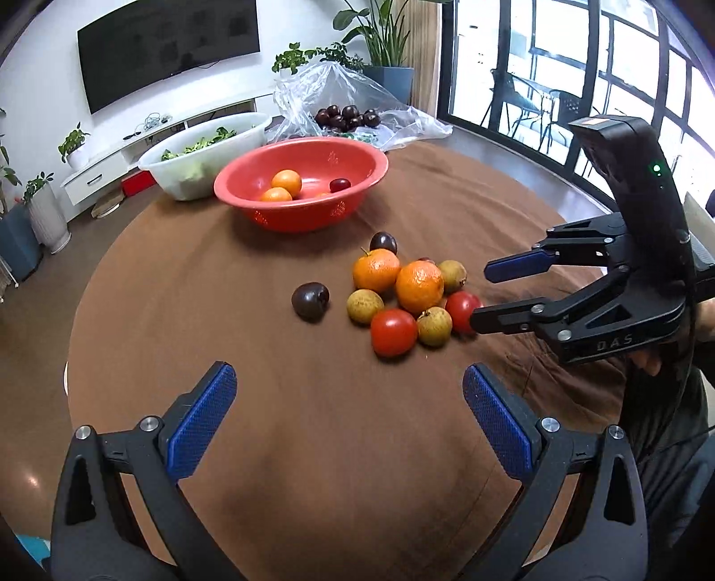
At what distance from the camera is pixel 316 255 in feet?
0.861

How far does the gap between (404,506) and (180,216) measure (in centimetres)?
41.4

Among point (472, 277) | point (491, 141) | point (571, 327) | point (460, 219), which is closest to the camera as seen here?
point (571, 327)

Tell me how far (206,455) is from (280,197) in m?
0.257

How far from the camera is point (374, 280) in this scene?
0.206 m

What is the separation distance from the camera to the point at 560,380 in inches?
6.28

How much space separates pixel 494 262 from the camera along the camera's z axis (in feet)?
0.649

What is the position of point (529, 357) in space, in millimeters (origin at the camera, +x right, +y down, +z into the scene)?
(140, 55, 176)

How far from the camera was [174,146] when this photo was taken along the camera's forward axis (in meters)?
0.393

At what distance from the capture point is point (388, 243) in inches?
9.34

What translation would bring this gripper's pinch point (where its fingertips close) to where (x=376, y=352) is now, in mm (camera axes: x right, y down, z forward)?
(20, 12, 60)

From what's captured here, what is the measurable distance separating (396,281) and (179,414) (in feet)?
0.548

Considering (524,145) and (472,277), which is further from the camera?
(524,145)

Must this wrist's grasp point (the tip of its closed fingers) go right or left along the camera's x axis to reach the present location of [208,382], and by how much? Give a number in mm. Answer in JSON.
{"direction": "left", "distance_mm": 51}

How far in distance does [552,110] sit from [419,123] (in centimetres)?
226.1

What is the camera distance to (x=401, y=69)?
5.470ft

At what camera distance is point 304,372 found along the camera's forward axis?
0.182 meters

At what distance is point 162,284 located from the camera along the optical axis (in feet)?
0.793

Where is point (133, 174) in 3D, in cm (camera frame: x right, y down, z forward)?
(-154.8, -81.0, 140.5)

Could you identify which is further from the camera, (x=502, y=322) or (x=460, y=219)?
(x=460, y=219)

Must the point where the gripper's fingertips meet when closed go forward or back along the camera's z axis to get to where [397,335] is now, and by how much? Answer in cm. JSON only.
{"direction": "forward", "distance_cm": 4.4}

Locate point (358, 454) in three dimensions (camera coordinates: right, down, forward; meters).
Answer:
(0.006, 0.100, 0.143)

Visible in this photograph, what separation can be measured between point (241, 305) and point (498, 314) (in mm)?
196

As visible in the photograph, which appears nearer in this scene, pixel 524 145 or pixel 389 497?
pixel 389 497

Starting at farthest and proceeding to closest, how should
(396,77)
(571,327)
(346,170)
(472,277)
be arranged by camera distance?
(396,77), (346,170), (472,277), (571,327)

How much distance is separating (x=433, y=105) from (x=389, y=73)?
2.210ft

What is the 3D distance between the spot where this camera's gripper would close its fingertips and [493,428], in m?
0.075
